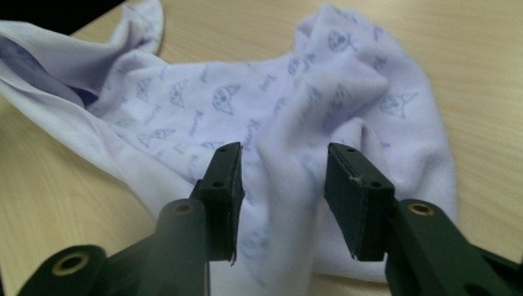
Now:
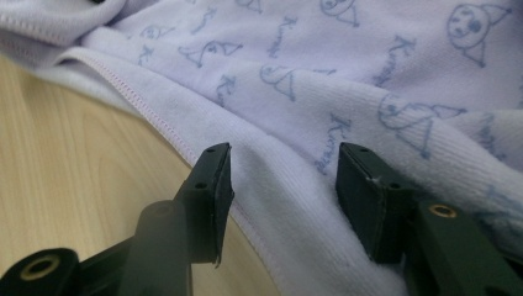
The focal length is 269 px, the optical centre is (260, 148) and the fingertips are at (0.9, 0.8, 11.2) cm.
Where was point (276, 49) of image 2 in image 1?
[193, 131]
